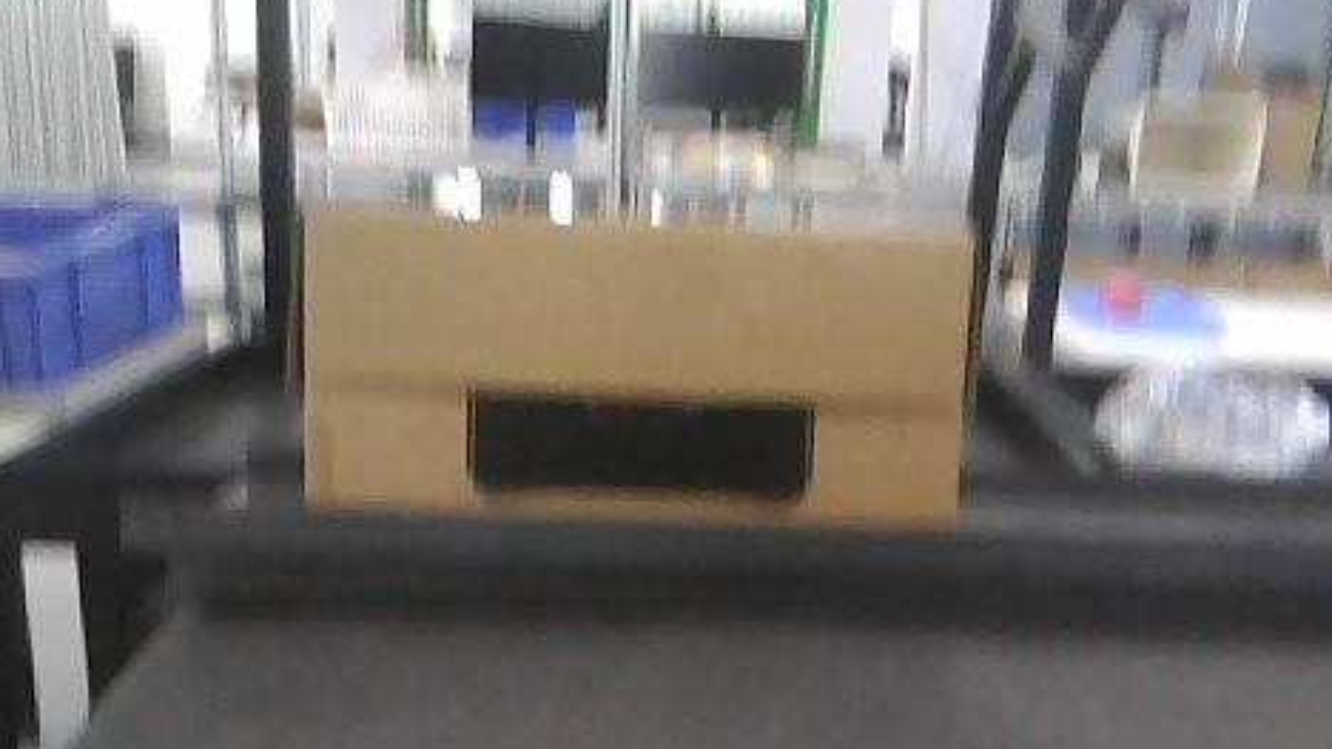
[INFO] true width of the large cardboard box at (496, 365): 19.5 cm
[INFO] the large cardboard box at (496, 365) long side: 44.0 cm
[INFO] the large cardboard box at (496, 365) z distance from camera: 94.1 cm
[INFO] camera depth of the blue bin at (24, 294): 142.4 cm
